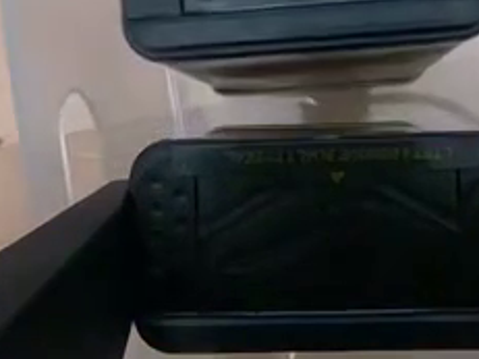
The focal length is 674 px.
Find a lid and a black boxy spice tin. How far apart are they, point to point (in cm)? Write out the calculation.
Lid: pixel (169, 237), depth: about 9.4 cm
Black boxy spice tin: pixel (330, 237), depth: about 9.1 cm
Gap across the image: about 2.2 cm
Depth gap = 9.4 - 9.1 = 0.3 cm
Distance = sqrt(gap across the image^2 + depth gap^2) = sqrt(2.2^2 + 0.3^2) = 2.2 cm
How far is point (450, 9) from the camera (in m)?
0.099
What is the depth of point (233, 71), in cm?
11.7
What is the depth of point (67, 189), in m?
0.193
